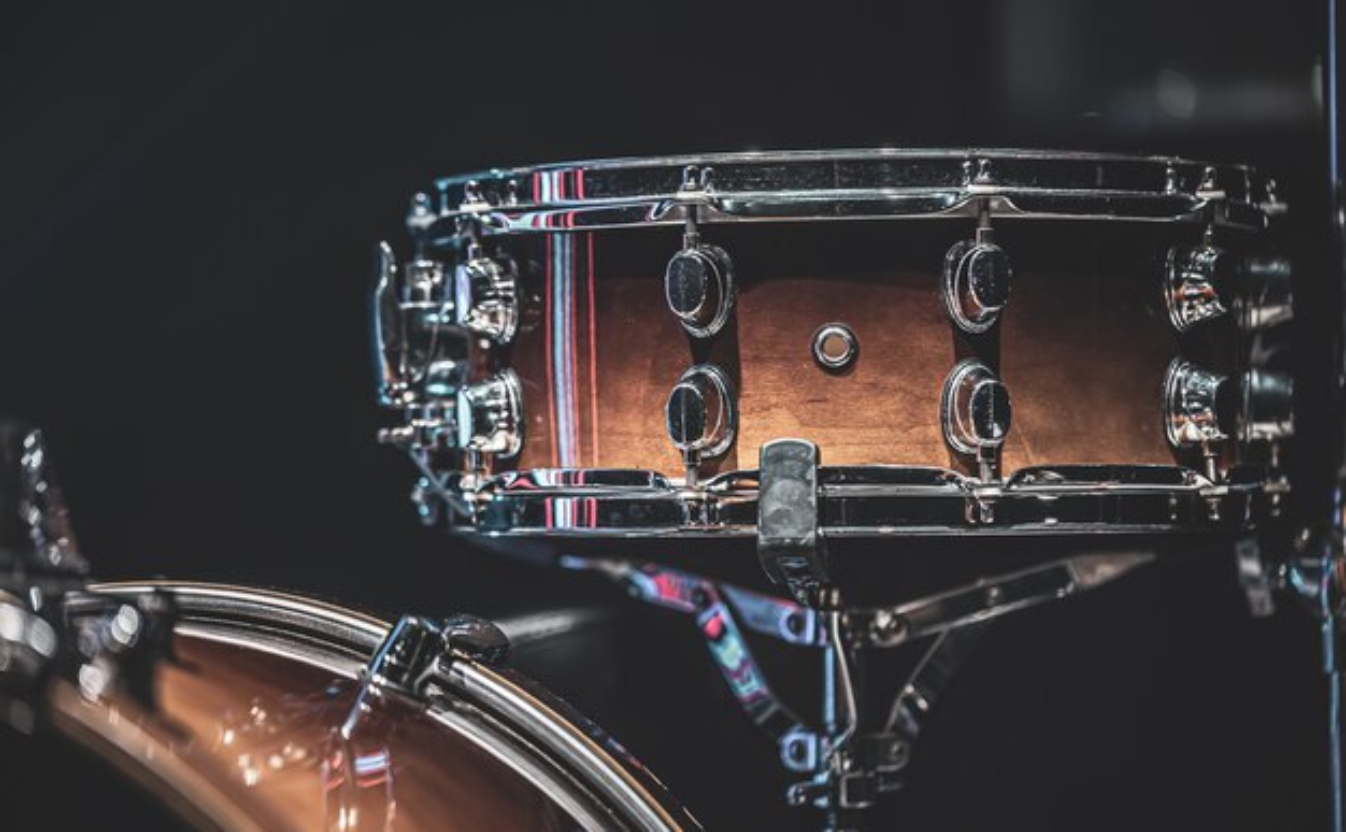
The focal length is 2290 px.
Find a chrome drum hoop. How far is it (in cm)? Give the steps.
Position in the image: (841, 188)
Opposite edges: (416, 207), (1267, 188)
Span in the image = √((1267 - 416)² + (207 - 188)²) = 851 px
Physical span ≈ 36.3 cm
Depth = focal length × physical span / span in the image = 2290 × 36.3 / 851 = 97.7 cm
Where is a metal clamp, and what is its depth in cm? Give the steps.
Position in the image: (790, 519)
Opposite edges: (783, 439), (800, 603)
Span in the image = √((800 - 783)² + (603 - 439)²) = 165 px
Physical span ≈ 6.8 cm
Depth = focal length × physical span / span in the image = 2290 × 6.8 / 165 = 94.4 cm
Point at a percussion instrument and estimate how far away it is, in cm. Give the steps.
Position in the image: (841, 342)
Opposite edges: (377, 349), (1273, 342)
Span in the image = √((1273 - 377)² + (349 - 342)²) = 896 px
Physical span ≈ 38.6 cm
Depth = focal length × physical span / span in the image = 2290 × 38.6 / 896 = 98.7 cm
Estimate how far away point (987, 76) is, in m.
1.25
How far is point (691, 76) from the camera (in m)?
1.24
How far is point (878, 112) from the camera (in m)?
1.23
